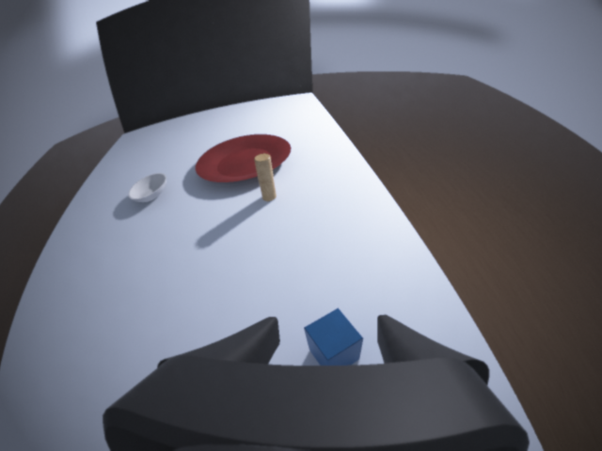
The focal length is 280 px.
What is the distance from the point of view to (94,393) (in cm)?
23.1

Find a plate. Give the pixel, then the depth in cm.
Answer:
(241, 157), 58.6 cm

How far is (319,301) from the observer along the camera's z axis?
0.31 meters

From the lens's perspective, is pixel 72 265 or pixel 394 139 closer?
pixel 72 265

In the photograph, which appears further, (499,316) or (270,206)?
(499,316)

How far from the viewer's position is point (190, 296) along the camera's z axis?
13.12 inches

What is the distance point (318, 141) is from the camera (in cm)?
61.8

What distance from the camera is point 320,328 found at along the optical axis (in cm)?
22.8

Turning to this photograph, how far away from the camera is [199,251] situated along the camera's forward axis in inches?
15.42

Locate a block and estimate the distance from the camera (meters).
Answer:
[334,340], 0.218 meters

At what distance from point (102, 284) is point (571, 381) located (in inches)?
61.70

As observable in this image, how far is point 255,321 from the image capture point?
0.985 ft

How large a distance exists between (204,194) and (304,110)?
1.487 feet

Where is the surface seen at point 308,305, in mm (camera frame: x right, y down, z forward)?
(7, 92, 310)

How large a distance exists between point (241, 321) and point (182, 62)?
91.8 centimetres

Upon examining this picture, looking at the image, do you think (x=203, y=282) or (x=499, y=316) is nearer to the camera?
(x=203, y=282)

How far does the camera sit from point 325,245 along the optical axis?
0.38 meters

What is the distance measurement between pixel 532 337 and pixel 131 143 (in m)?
1.75

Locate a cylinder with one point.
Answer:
[265,177]

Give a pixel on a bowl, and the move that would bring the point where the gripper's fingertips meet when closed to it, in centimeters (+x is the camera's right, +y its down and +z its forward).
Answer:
[148, 187], offset (-34.6, -13.6, 39.9)

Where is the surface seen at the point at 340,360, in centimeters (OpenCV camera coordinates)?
(3.3, 11.9, 22.3)
